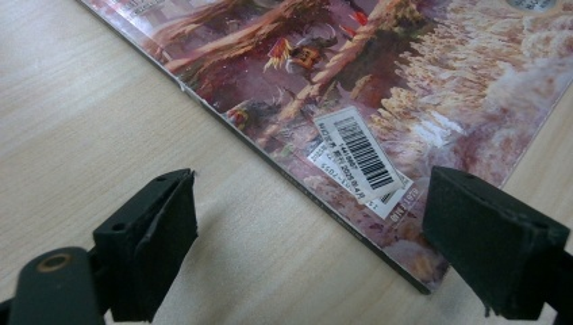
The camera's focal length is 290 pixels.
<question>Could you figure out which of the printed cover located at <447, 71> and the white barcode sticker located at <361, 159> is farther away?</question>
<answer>printed cover</answer>
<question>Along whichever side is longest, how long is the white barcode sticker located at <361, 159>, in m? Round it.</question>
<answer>0.04</answer>
